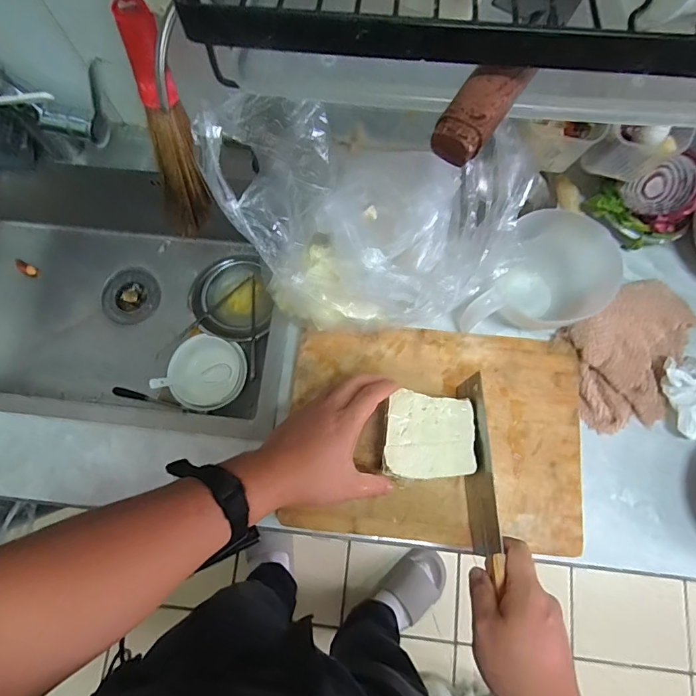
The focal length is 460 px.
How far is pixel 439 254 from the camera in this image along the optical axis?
0.529 m

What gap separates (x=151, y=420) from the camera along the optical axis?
23.60 inches

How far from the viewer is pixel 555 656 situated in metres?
0.373

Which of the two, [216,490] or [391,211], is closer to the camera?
[216,490]

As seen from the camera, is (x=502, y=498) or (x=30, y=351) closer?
(x=502, y=498)

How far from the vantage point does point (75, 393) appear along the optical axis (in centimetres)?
80.9

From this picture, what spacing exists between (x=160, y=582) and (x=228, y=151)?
56.4 cm

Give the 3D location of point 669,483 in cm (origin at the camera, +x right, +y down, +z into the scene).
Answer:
(40.0, 16.9, 57.0)

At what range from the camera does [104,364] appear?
2.694ft

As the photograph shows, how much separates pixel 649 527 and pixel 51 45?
3.068 ft

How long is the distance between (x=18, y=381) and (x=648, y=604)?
1.640 metres

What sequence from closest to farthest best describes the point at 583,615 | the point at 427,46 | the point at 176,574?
1. the point at 427,46
2. the point at 176,574
3. the point at 583,615

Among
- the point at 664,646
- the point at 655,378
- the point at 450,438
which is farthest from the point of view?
the point at 664,646

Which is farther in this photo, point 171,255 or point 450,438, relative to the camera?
point 171,255

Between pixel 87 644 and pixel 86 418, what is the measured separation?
37.6cm

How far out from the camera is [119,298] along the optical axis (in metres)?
0.850

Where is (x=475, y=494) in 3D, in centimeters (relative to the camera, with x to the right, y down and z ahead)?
(14.2, 16.4, 51.2)

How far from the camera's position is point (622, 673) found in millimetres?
1256

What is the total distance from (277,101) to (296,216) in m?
0.111

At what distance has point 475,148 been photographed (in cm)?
23.4

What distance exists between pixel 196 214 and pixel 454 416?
0.453 metres

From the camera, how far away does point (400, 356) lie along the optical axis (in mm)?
588

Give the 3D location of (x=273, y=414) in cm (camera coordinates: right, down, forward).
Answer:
(-9.7, 8.6, 59.6)
